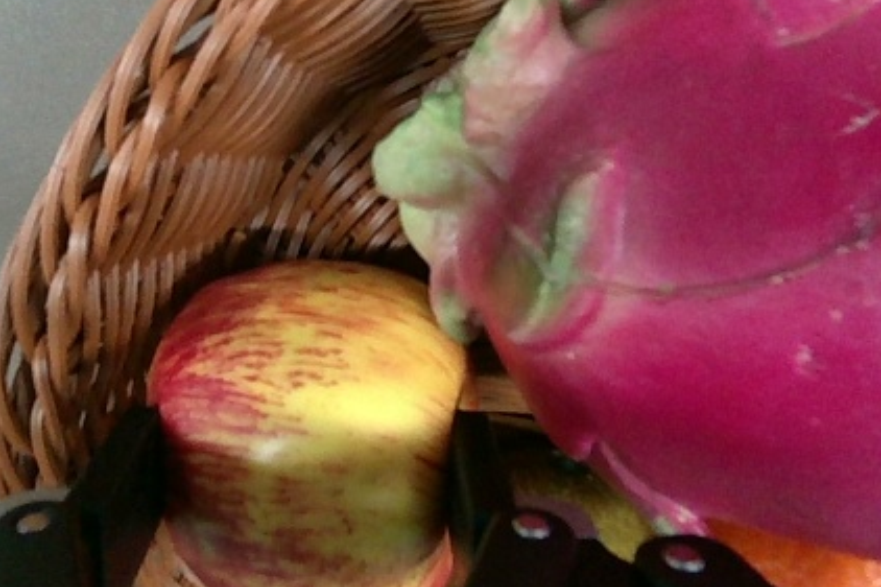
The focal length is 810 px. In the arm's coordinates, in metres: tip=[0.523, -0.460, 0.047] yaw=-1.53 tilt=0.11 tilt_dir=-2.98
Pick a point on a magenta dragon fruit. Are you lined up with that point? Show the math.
Magenta dragon fruit: at (767, 230)
Spot straight below the gripper: (304, 482)
Offset right in the image: about 0.063 m
Offset up in the image: about 0.065 m
Image right, in the arm's axes = (cos(yaw), sin(yaw)) = (cos(-1.53), sin(-1.53)) = (0.041, -0.999)
Image up, in the arm's axes = (-sin(yaw), cos(yaw)) = (0.999, 0.041)
Move = offset right * image right + offset up * image up = 0.063 * (0.041, -0.999) + 0.065 * (0.999, 0.041) = (0.068, -0.060) m
Goal = tip + move = (0.523, -0.460) + (0.068, -0.060) = (0.591, -0.520) m
Length of the move = sqrt(0.068^2 + (-0.060)^2) = 0.091 m
Lined up (within 0.02 m)? 0.091 >= 0.02, so no
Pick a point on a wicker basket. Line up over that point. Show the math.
Wicker basket: at (224, 84)
Spot straight below the gripper: (304, 482)
Offset right in the image: about -0.010 m
Offset up in the image: about 0.082 m
Image right, in the arm's axes = (cos(yaw), sin(yaw)) = (cos(-1.53), sin(-1.53)) = (0.041, -0.999)
Image up, in the arm's axes = (-sin(yaw), cos(yaw)) = (0.999, 0.041)
Move = offset right * image right + offset up * image up = -0.010 * (0.041, -0.999) + 0.082 * (0.999, 0.041) = (0.082, 0.013) m
Goal = tip + move = (0.523, -0.460) + (0.082, 0.013) = (0.605, -0.447) m
Length of the move = sqrt(0.082^2 + 0.013^2) = 0.083 m
Lined up already (within 0.02 m)? 0.083 >= 0.02, so no
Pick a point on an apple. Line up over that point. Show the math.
Apple: at (307, 429)
Spot straight below the gripper: (304, 482)
Offset right in the image: about 0.003 m
Offset up in the image: about 0.031 m
Image right, in the arm's axes = (cos(yaw), sin(yaw)) = (cos(-1.53), sin(-1.53)) = (0.041, -0.999)
Image up, in the arm's axes = (-sin(yaw), cos(yaw)) = (0.999, 0.041)
Move = offset right * image right + offset up * image up = 0.003 * (0.041, -0.999) + 0.031 * (0.999, 0.041) = (0.031, -0.002) m
Goal = tip + move = (0.523, -0.460) + (0.031, -0.002) = (0.554, -0.462) m
Length of the move = sqrt(0.031^2 + (-0.002)^2) = 0.031 m
Lined up already (within 0.02 m)? 0.031 >= 0.02, so no
